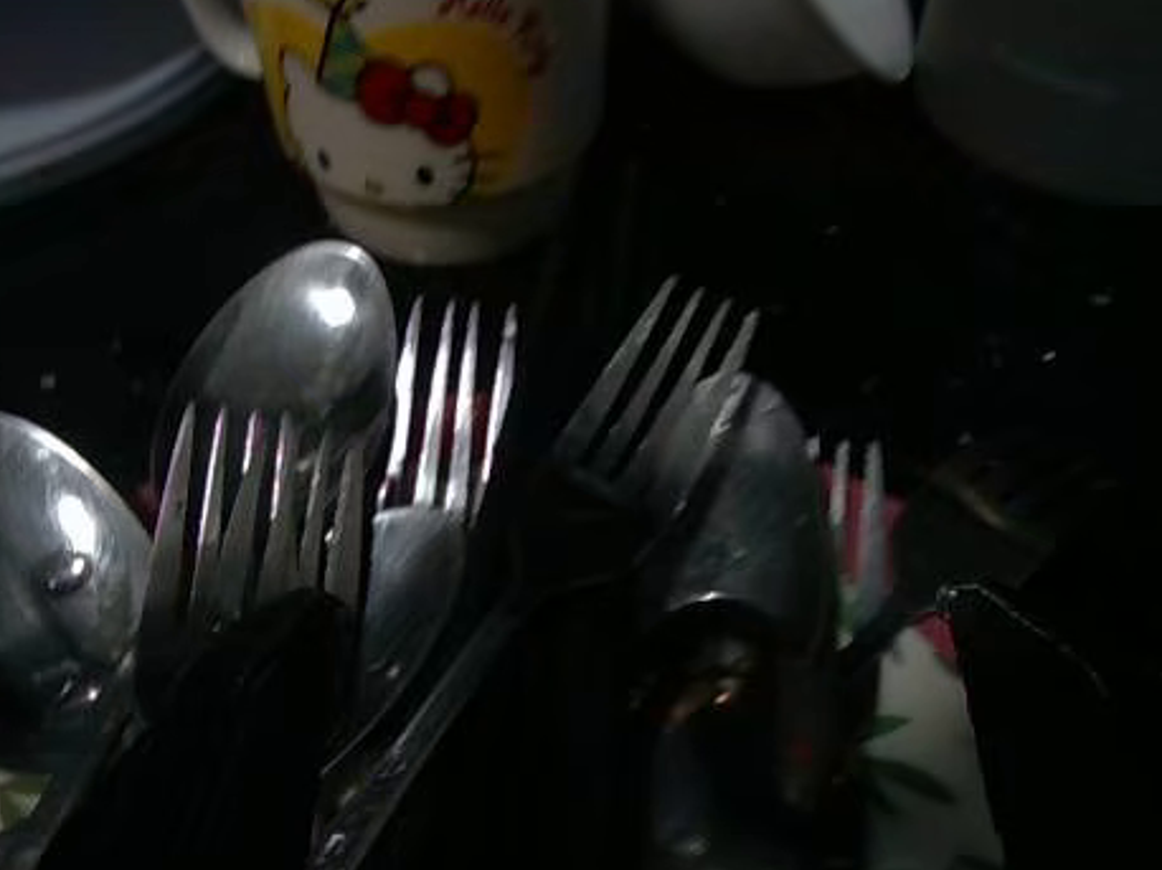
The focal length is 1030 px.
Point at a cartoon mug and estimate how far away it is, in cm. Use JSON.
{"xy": [422, 59], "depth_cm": 20.6}
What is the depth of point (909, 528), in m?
0.18
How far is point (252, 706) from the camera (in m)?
0.08
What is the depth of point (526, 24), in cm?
20.5
